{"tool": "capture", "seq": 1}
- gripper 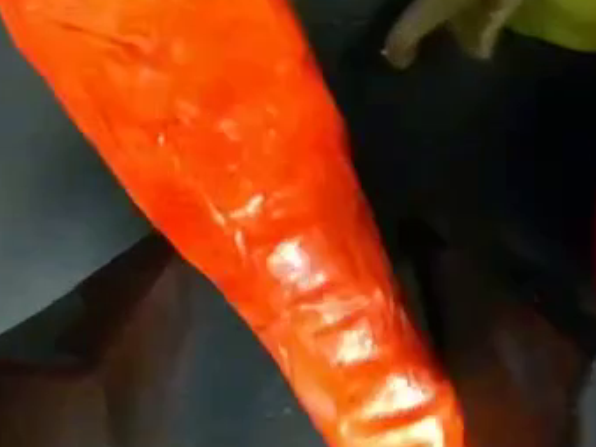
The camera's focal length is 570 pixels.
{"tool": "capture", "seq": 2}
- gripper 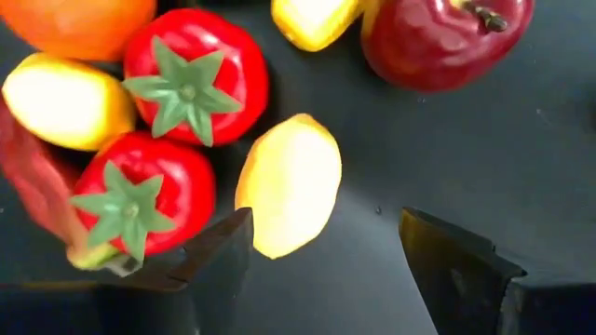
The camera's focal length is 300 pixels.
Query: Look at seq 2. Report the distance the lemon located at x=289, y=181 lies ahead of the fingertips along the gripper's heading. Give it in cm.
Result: 5.4 centimetres
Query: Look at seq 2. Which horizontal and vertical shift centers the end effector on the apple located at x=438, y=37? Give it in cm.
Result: right 5.0 centimetres, then up 6.3 centimetres
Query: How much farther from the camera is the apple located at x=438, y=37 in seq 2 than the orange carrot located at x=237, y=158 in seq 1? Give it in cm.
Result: 5.3 centimetres
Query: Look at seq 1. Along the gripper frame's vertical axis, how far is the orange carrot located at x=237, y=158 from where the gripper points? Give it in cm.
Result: up 2.5 centimetres
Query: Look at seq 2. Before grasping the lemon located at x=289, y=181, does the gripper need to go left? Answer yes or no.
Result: yes
